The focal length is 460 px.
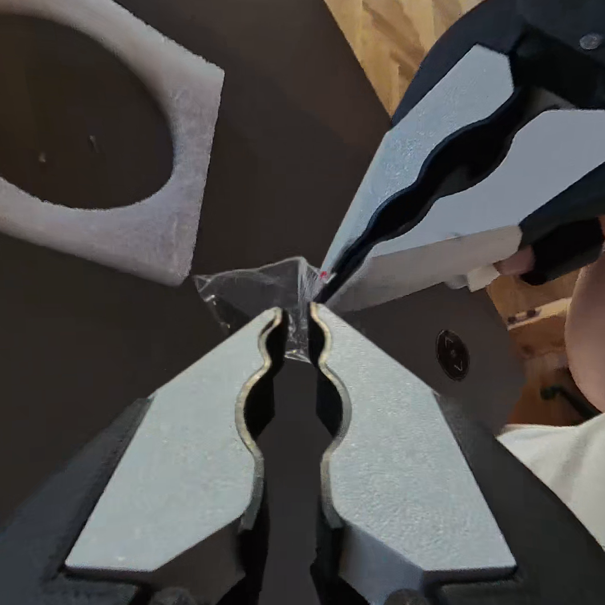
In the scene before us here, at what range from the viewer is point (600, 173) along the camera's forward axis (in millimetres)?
135

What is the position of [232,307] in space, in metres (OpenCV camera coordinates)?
(-0.026, 0.003, 0.171)

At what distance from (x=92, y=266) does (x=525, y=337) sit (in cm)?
245.4

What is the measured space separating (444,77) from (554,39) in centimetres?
3.3

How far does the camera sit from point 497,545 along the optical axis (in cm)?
6.4

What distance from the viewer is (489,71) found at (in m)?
0.161

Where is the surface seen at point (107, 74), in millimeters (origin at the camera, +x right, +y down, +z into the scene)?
(-88, -100, 218)

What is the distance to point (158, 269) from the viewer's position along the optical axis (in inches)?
7.30

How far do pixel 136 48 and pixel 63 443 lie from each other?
0.175 meters

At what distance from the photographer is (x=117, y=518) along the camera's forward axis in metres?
0.068

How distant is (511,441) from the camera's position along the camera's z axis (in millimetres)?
277

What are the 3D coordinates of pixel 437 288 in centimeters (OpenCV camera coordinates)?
(9.1, -0.7, 31.6)

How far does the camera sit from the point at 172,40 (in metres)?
0.250

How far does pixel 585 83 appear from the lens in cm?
15.4

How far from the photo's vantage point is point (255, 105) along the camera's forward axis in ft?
0.886

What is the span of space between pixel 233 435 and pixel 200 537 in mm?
22
